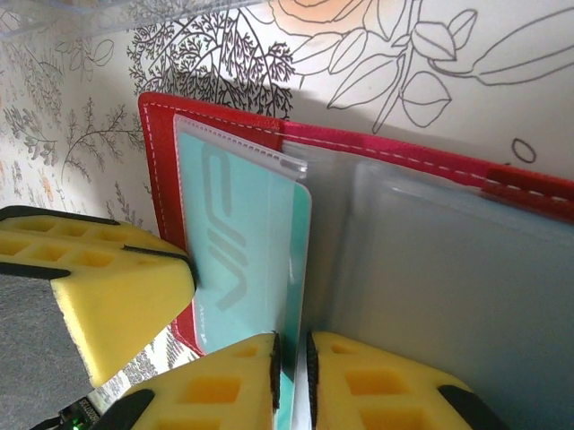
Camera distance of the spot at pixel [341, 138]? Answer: 3.0 inches from the camera.
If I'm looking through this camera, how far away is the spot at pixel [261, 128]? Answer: 3.4 inches, roughly.
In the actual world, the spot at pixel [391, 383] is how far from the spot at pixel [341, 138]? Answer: ~2.0 inches
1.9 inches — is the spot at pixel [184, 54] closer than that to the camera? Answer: No.
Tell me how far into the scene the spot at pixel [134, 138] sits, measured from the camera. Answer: Its depth is about 5.6 inches.
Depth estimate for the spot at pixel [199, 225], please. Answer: 4.3 inches, roughly.
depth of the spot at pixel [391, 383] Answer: The spot at pixel [391, 383] sits about 2.7 inches away.
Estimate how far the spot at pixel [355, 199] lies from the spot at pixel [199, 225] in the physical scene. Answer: Close to 2.2 inches.
